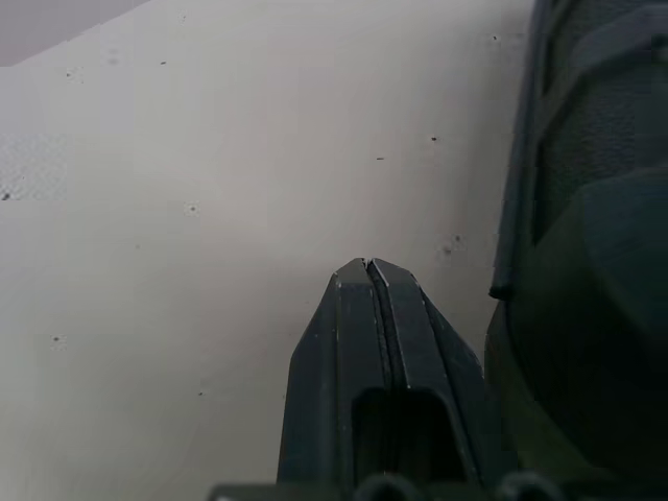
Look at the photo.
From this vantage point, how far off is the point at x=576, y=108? 8.4 centimetres
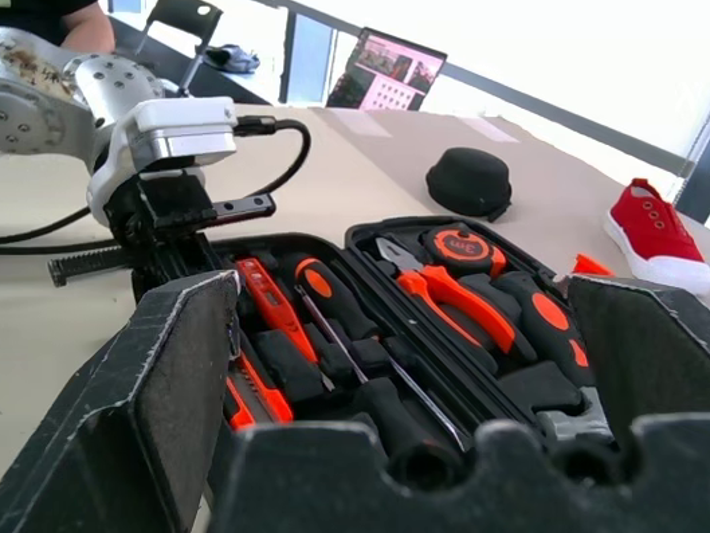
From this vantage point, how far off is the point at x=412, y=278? 36.2 centimetres
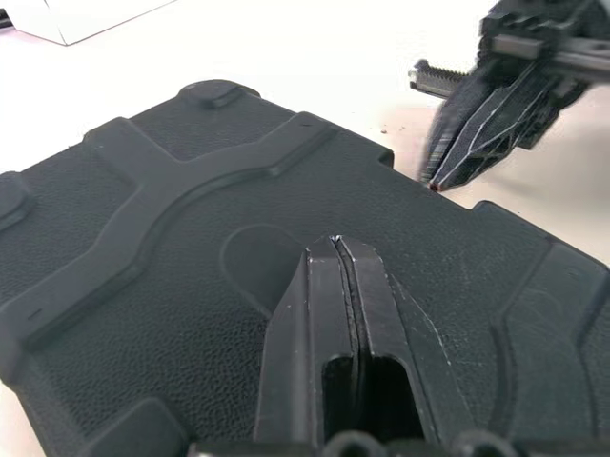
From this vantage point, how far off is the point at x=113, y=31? 34.6 centimetres
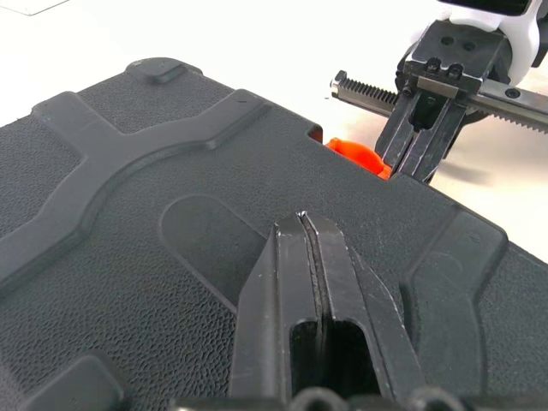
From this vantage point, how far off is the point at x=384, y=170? 14.0 centimetres
